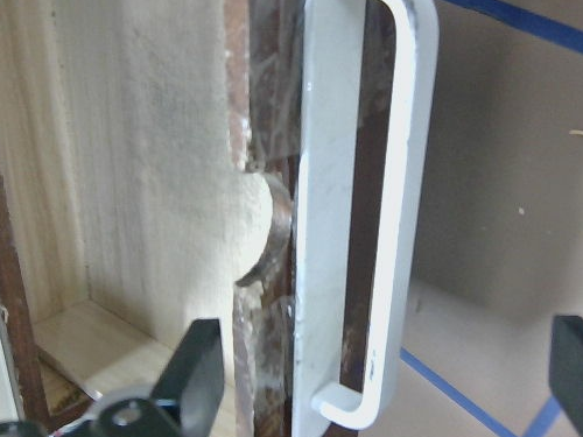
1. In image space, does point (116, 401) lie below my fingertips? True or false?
True
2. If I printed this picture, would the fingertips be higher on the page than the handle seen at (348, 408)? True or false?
True
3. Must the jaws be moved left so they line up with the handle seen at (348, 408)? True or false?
True
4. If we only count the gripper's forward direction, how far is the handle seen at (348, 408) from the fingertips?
~0.037 m
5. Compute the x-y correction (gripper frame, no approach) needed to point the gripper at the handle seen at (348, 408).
Left: 0.011 m / down: 0.052 m
